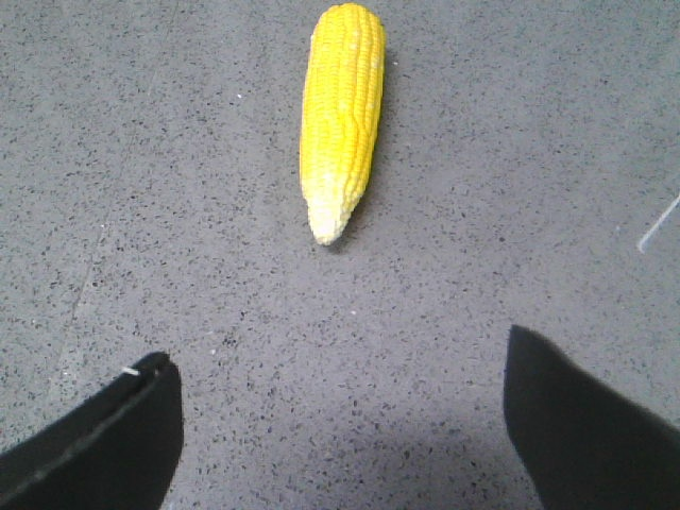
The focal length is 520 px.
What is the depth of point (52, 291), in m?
0.29
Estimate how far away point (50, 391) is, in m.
0.26
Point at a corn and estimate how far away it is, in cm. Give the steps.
Location: (343, 84)
Edge pixels: (302, 119), (376, 128)
Apparent size = √((376 − 302)² + (128 − 119)²) = 75 px
Actual size ≈ 4.5 cm
Depth = focal length × actual size / apparent size = 520 × 4.5 / 75 = 31.2 cm
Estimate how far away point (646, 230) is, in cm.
32.5
